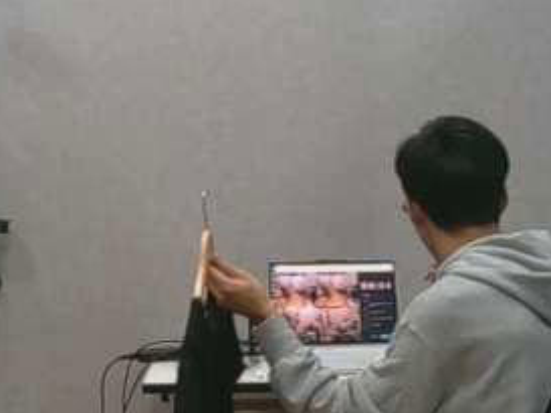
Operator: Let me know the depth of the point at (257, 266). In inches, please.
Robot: Maybe 89.2 inches.
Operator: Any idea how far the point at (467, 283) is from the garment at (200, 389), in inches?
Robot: My estimate is 17.6 inches.
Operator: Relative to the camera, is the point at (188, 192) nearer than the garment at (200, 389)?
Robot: Nope.
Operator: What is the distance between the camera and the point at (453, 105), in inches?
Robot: Depth: 91.4 inches.
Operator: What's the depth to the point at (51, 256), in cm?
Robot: Estimated at 226.2 centimeters.
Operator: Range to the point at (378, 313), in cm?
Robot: About 212.8 centimeters.
